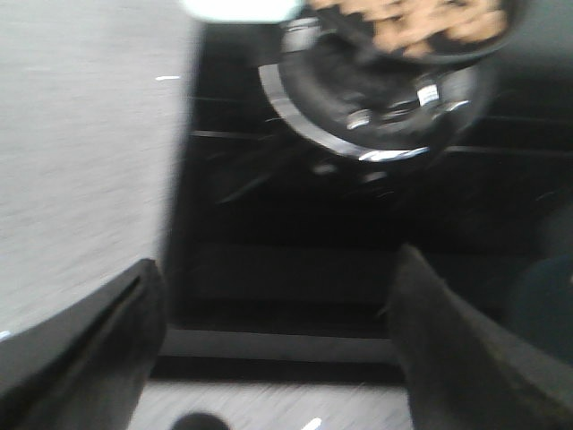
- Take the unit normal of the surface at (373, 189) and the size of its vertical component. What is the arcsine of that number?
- 90°
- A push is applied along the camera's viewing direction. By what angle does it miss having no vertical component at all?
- 65°
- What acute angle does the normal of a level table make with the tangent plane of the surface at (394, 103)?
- 17°
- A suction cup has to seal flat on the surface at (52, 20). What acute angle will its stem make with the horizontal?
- 90°
